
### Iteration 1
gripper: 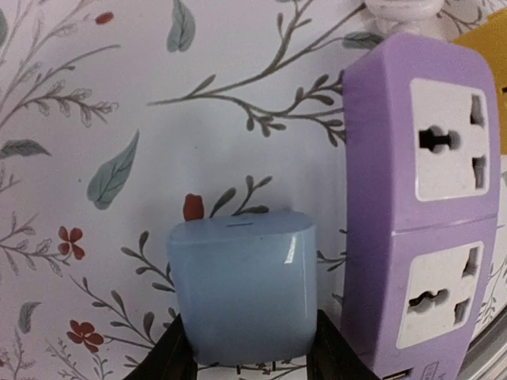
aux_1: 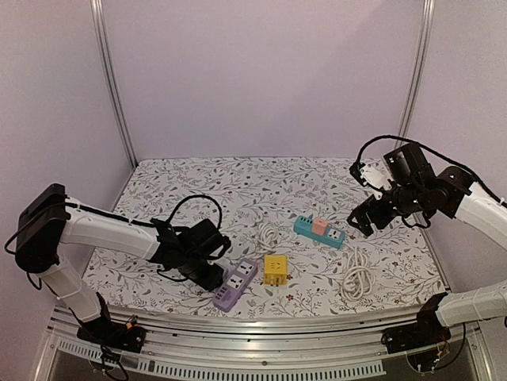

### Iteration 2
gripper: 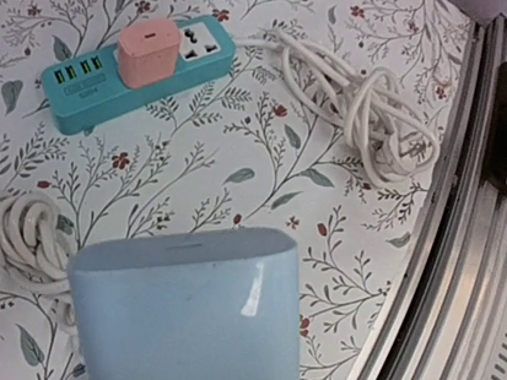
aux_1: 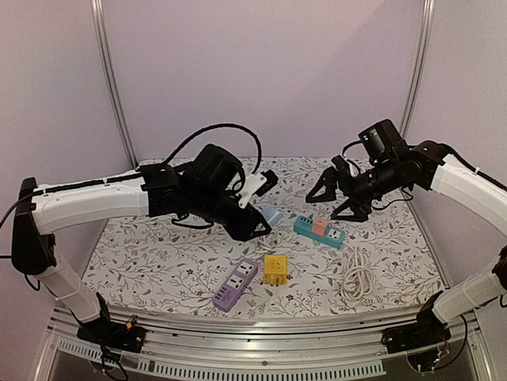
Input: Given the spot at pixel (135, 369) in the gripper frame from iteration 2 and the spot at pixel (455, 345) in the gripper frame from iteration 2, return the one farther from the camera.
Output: spot at pixel (455, 345) in the gripper frame from iteration 2
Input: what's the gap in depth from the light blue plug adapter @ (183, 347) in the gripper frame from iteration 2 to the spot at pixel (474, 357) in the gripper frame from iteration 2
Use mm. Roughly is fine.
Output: 269
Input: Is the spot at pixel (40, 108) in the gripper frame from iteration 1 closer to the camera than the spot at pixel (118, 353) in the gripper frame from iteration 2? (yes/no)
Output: no
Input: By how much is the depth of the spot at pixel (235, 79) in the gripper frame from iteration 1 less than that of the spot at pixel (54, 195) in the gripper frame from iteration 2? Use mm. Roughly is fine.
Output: 199
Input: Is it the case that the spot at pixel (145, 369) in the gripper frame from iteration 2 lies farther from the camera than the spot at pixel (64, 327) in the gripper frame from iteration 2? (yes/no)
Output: no
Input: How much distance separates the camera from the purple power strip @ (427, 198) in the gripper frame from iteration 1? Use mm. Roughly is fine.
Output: 63
